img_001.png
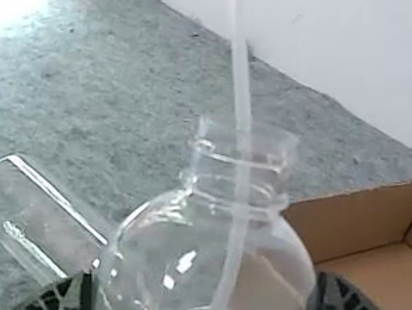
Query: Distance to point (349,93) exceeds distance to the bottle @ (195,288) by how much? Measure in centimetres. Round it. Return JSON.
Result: {"estimate_cm": 44}
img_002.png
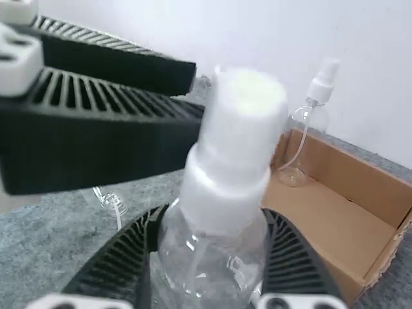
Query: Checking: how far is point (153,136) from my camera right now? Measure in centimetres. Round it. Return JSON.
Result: {"estimate_cm": 7}
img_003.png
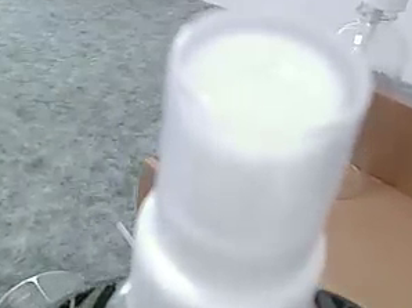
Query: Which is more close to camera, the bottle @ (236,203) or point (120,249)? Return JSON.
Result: {"estimate": "bottle @ (236,203)"}
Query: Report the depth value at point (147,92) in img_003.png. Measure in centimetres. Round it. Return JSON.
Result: {"estimate_cm": 43}
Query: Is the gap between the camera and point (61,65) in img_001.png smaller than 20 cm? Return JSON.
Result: {"estimate": false}
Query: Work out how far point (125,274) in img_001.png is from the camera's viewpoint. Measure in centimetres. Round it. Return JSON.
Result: {"estimate_cm": 12}
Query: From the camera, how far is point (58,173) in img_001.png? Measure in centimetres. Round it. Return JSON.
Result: {"estimate_cm": 38}
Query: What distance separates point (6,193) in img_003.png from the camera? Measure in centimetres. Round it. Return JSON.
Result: {"estimate_cm": 32}
